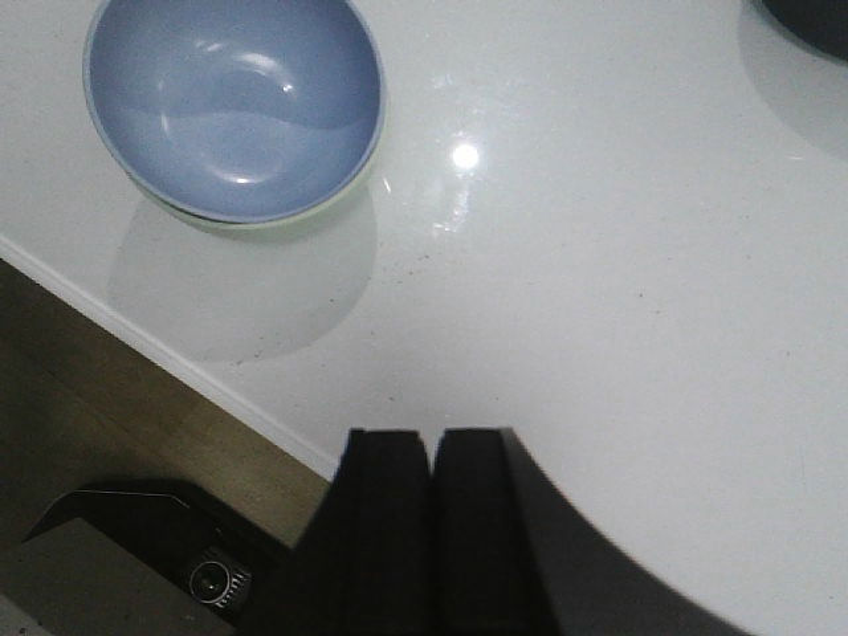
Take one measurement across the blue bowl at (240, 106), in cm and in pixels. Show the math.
Actual span: about 13.2 cm
Edge pixels: (90, 111), (382, 111)
Span in the image = 382 - 90 = 292 px
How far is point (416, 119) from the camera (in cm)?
39.3
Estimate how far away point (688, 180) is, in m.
0.38
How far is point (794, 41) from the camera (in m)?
0.42
